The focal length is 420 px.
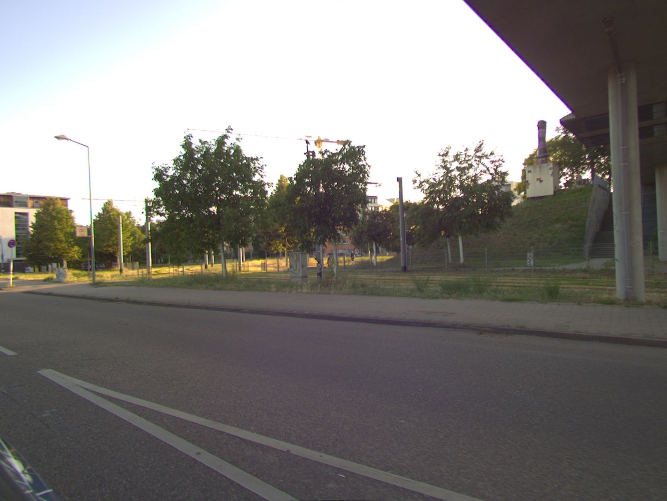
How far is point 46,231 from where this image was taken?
53487 millimetres

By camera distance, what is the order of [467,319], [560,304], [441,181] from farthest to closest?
[441,181] > [560,304] > [467,319]

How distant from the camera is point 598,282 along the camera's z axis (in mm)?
17115

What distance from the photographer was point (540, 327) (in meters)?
7.96

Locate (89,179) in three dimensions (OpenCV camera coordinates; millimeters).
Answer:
(-14886, -4219, 25610)

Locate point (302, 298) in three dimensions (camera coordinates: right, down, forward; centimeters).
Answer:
(-107, 160, 1421)

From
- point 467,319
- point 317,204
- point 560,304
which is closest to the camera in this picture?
point 467,319

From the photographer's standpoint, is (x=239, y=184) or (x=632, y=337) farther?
(x=239, y=184)

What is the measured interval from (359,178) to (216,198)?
9545 millimetres

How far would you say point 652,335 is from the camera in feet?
23.1

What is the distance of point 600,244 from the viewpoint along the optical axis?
32581 millimetres

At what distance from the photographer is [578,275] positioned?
20.4 m

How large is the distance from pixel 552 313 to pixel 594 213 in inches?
1176

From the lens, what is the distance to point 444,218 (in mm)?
30313

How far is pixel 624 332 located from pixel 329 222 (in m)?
11.2

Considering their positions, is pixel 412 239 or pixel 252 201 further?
pixel 412 239

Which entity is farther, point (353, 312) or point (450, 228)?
point (450, 228)

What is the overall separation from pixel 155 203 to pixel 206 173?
10.7ft

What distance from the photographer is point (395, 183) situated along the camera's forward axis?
24.9m

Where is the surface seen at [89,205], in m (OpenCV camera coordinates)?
(-14.80, -2.67, 25.54)

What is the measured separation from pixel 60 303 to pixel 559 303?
1827cm

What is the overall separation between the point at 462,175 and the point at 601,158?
24.9 m

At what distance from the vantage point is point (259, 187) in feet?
66.5
